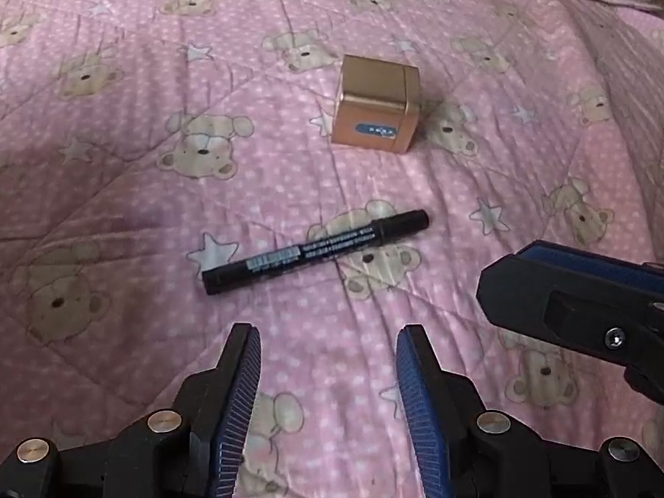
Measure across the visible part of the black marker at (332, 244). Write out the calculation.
Physical span ≈ 13.8 cm
Edges: (204, 284), (427, 216)
Span in the image = sqrt((427 - 204)^2 + (284 - 216)^2) = 233 px
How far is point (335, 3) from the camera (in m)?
0.419
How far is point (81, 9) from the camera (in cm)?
37.9
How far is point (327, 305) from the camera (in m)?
0.238
